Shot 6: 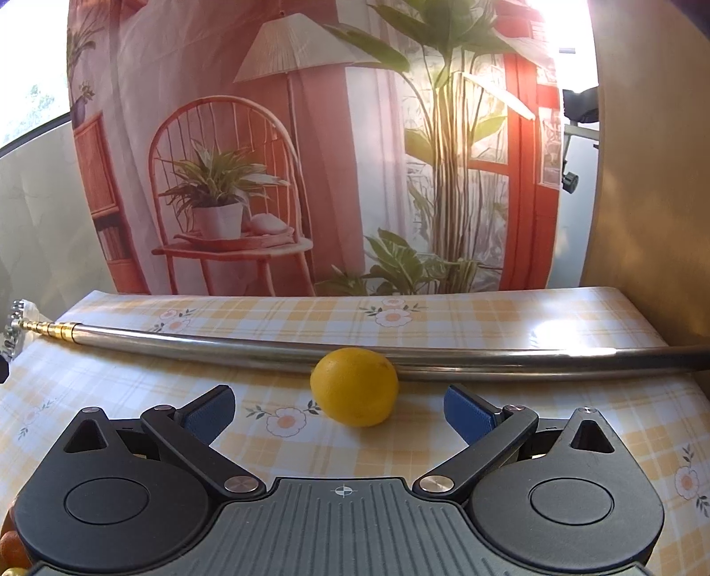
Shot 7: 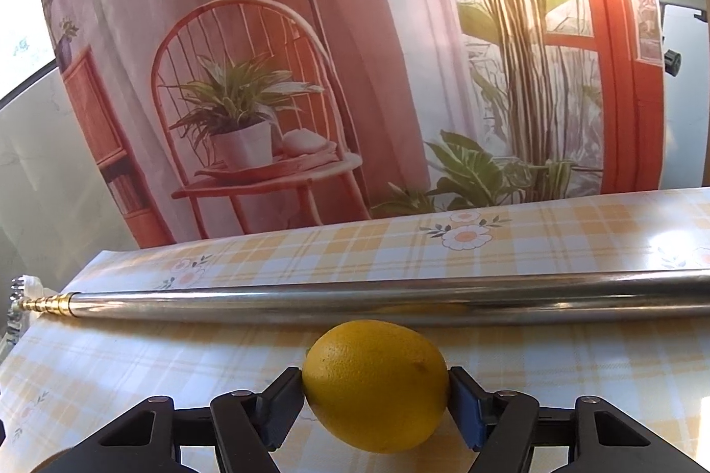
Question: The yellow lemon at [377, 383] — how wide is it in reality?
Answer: roughly 2.0 inches

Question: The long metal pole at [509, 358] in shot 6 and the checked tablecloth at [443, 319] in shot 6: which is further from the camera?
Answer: the checked tablecloth

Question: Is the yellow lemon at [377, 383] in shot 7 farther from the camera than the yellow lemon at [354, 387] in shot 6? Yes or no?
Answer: no

